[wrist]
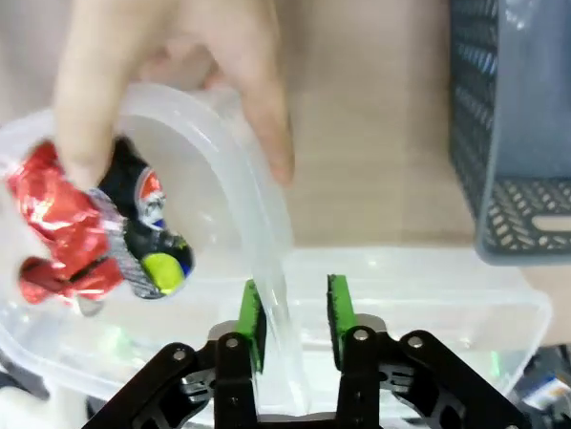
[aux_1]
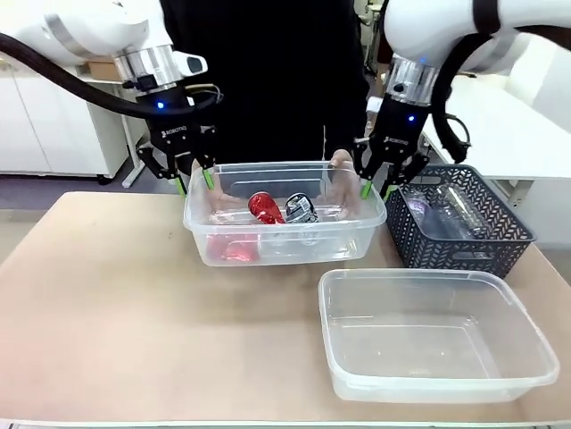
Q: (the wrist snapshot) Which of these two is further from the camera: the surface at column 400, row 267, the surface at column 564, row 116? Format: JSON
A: {"answer": "surface at column 400, row 267"}
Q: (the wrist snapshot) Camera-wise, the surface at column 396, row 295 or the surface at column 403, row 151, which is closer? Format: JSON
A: {"answer": "surface at column 403, row 151"}
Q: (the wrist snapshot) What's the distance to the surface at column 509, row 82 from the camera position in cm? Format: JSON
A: {"answer_cm": 24.2}
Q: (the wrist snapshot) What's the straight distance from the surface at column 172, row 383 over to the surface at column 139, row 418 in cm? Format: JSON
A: {"answer_cm": 1.5}
